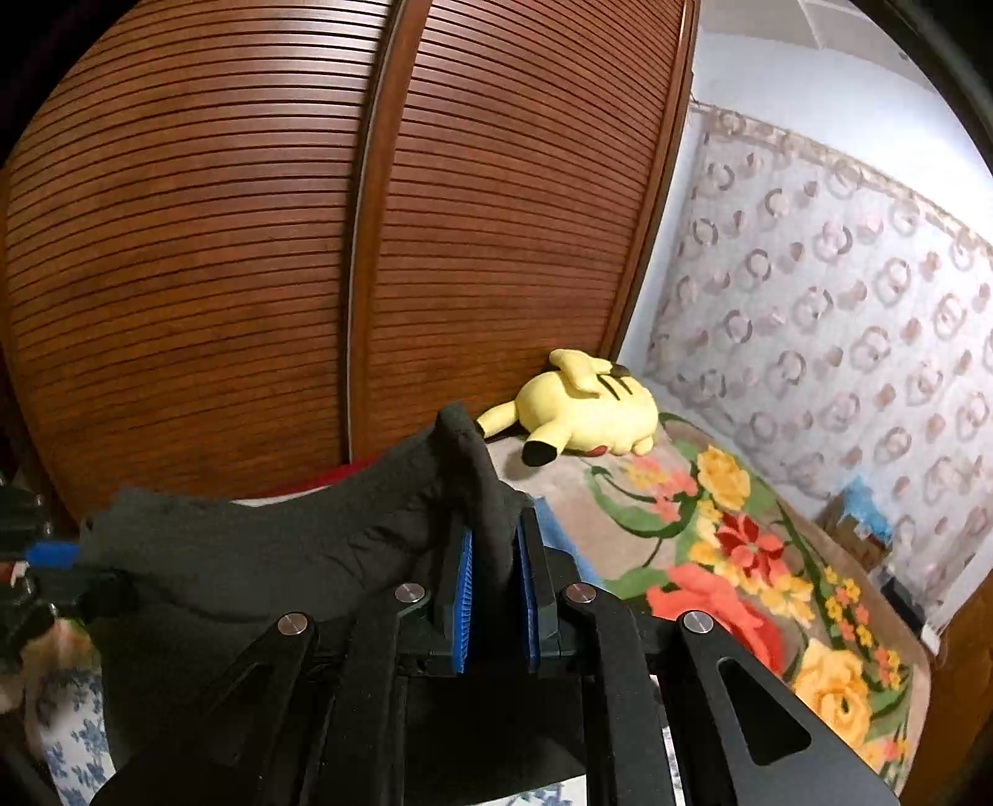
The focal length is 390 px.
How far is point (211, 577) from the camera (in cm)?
13.4
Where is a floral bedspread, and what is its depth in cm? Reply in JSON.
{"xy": [677, 527], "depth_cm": 75.3}
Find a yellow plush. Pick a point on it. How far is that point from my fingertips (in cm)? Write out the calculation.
Where the fingertips would meet: at (497, 536), depth: about 12.9 cm
Yellow plush: at (588, 407), depth: about 84.6 cm
Forward = object depth - fingertip depth = 84.6 - 12.9 = 71.7 cm
Right of the fingertips: about 20.5 cm
Down from the fingertips: about -8.2 cm
Straight-line distance = sqrt(forward^2 + right^2 + down^2) = sqrt(71.7^2 + 20.5^2 + (-8.2)^2) = 75.0 cm
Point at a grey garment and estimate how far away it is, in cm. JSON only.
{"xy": [215, 569], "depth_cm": 13.7}
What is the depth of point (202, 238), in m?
0.413
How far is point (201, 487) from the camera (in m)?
0.626
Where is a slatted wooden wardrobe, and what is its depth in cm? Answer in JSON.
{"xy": [284, 227], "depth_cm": 49.0}
